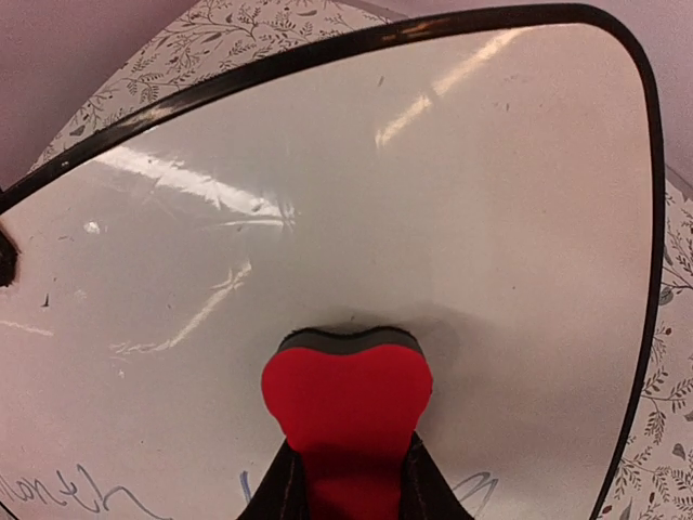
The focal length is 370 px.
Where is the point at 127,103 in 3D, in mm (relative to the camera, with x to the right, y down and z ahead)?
(-295, -206, 402)

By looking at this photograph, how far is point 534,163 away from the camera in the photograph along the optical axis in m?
0.08

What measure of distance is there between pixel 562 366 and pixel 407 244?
0.233ft

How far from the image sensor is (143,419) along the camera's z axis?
106 millimetres

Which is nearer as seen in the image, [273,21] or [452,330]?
[452,330]

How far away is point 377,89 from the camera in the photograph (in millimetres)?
75

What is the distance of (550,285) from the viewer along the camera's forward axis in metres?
0.09

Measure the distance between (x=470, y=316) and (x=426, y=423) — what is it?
0.04 m

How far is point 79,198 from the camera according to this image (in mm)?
81

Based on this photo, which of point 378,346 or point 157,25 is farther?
point 157,25

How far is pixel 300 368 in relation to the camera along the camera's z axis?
0.253ft

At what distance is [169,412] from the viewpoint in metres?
0.10

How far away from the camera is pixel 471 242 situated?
3.46 inches

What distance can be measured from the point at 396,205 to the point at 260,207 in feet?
0.10

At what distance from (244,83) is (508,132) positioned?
62 mm

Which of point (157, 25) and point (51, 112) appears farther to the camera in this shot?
point (157, 25)

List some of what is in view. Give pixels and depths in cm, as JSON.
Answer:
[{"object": "eraser", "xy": [347, 401], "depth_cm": 7.8}]

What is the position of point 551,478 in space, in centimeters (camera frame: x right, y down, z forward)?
(9.3, 10.1, 13.1)
